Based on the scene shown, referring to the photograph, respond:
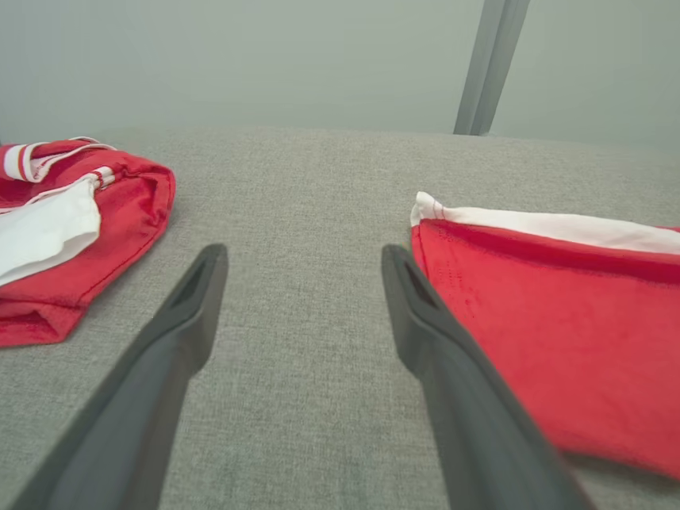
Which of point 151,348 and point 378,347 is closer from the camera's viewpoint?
point 151,348

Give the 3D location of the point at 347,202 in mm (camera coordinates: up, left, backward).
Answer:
(40, -5, -293)

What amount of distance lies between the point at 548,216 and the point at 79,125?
0.851 m

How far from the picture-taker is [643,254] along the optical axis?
23.5 centimetres

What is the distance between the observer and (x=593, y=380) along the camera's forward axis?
0.189m

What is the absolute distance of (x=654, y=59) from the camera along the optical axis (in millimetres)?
647

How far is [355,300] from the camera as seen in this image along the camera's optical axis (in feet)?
0.729

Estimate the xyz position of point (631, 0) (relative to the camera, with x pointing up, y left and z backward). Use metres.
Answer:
(0.386, -0.443, -0.595)

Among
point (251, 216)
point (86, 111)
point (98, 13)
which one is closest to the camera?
point (251, 216)

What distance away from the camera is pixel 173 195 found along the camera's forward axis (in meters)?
0.251

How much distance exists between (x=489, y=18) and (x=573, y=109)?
229mm

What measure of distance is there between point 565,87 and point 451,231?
599 mm

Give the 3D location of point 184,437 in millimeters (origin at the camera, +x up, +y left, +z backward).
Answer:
(-80, 67, -163)

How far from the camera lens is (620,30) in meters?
0.623

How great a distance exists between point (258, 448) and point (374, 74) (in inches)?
25.25

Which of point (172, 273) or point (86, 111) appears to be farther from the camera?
point (86, 111)

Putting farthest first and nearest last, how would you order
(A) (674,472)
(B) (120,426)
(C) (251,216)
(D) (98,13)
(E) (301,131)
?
(D) (98,13) > (E) (301,131) > (C) (251,216) > (A) (674,472) > (B) (120,426)

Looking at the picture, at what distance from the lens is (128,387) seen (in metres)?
0.063

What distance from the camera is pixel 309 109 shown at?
0.700m

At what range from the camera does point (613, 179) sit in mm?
349

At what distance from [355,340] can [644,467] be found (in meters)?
0.126

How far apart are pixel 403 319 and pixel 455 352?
0.048 ft

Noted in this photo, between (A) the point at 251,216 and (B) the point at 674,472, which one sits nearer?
(B) the point at 674,472
